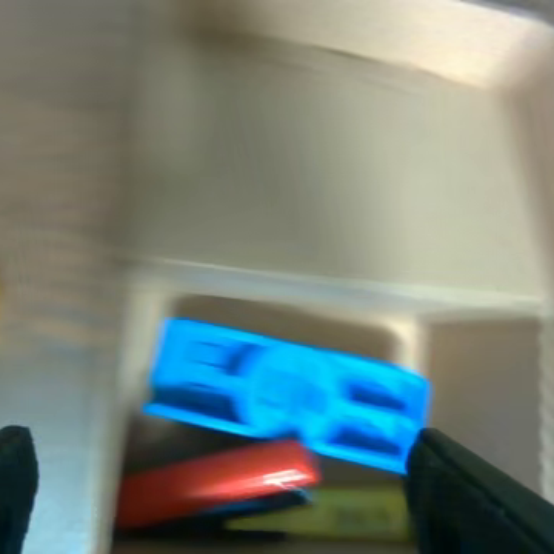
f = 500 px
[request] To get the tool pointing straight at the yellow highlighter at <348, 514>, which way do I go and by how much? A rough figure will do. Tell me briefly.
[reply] Adjust 7 cm to the right and 17 cm down.
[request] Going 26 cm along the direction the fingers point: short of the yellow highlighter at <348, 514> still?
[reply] no
